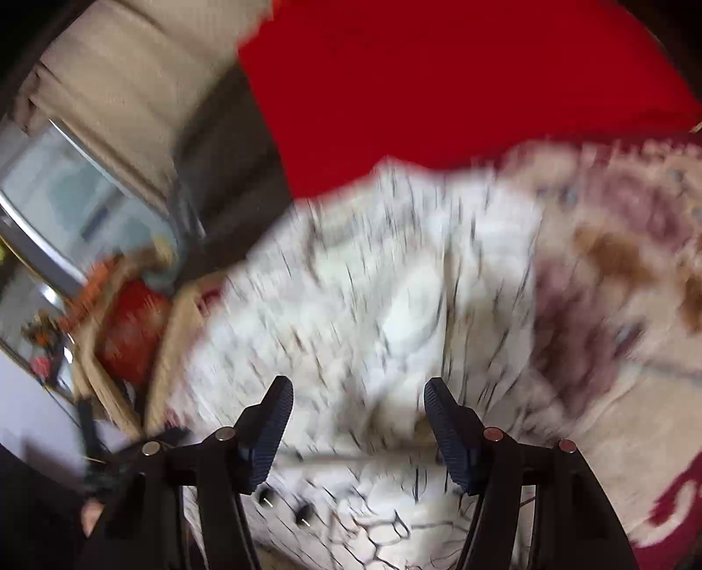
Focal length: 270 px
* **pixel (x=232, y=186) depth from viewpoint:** 49.4 centimetres.
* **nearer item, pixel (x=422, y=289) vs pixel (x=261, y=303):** Pixel (x=422, y=289).
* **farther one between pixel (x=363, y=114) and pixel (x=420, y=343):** Pixel (x=363, y=114).
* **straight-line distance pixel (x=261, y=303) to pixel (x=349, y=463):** 19.8 centimetres.
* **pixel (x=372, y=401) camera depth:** 17.0 centimetres.
